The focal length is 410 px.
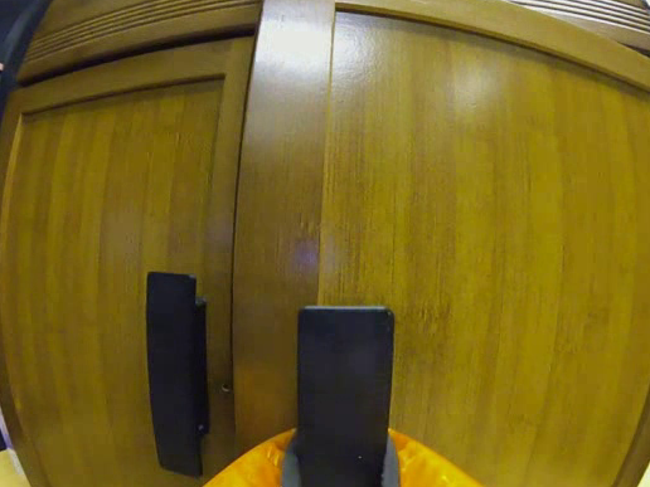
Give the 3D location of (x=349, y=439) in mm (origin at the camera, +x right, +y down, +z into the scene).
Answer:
(7, 71, 115)

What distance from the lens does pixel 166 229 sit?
0.239m

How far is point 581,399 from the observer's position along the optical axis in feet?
0.589

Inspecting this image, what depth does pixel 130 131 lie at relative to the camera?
24.7 cm

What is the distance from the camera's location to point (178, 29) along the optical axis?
0.247m

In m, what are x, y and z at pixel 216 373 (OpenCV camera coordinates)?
(-0.068, 0.091, 0.232)

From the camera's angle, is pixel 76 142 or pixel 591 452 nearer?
pixel 591 452

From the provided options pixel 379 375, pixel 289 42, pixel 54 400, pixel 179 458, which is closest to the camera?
pixel 379 375

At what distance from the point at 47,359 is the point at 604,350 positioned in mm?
384

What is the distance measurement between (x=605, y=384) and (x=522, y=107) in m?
0.184

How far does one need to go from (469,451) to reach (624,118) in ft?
0.765

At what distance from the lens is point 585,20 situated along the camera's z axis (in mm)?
197

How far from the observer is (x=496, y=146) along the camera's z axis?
17.7 centimetres

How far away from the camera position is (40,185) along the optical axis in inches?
10.09

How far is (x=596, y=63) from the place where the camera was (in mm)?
177

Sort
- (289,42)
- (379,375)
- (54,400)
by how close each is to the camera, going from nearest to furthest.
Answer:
(379,375), (289,42), (54,400)

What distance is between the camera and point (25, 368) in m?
0.253

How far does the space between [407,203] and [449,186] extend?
0.022 metres

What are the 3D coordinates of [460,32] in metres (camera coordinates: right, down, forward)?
(0.070, -0.127, 0.176)

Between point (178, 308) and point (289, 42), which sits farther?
point (178, 308)

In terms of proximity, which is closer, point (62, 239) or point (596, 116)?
point (596, 116)

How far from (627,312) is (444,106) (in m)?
0.167

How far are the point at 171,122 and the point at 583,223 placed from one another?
25.6cm
